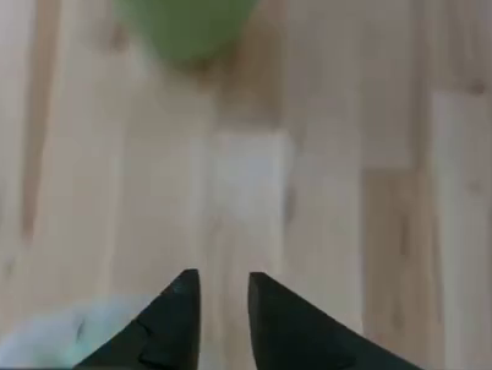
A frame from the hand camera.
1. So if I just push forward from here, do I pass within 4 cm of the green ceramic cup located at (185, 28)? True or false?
False.
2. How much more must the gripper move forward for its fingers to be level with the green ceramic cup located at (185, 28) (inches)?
5.1 in forward.
